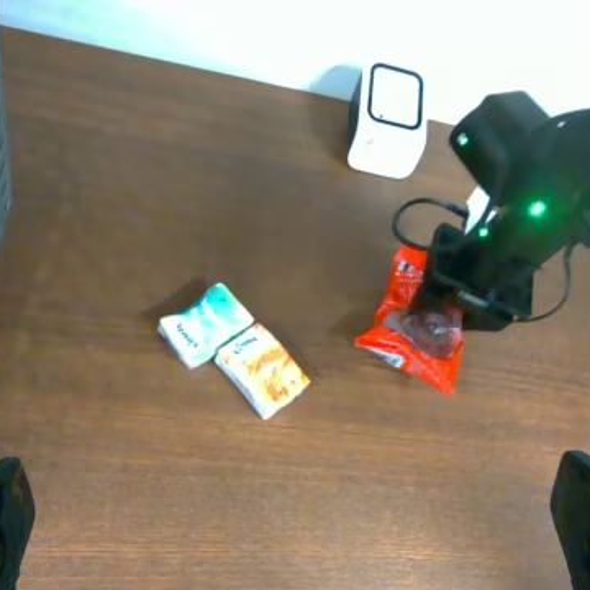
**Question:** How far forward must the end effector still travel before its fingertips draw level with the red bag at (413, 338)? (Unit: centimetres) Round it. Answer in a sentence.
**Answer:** Along where the gripper points, the separation between its tips and the red bag at (413, 338) is 37 cm.

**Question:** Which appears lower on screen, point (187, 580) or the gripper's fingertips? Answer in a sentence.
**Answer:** Point (187, 580) is lower in the picture.

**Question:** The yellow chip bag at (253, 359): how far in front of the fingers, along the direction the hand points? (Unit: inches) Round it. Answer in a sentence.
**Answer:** The axial distance from the jaws to the yellow chip bag at (253, 359) is 13 in.

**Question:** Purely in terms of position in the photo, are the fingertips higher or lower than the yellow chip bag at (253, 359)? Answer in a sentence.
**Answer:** The fingertips are lower in the photo.

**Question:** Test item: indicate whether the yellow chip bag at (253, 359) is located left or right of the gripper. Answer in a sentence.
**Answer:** With respect to the fingers, the yellow chip bag at (253, 359) is located on the left.

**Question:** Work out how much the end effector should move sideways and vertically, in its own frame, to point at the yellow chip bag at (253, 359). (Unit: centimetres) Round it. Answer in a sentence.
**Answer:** To line the gripper up with the yellow chip bag at (253, 359) in its own frame, it should move 4 cm left and 19 cm down.

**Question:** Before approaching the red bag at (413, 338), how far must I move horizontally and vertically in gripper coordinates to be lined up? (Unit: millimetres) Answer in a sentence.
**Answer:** In the gripper's own frame, pointing the fingers straight at the red bag at (413, 338) calls for a shift of 112 mm right and 189 mm down.

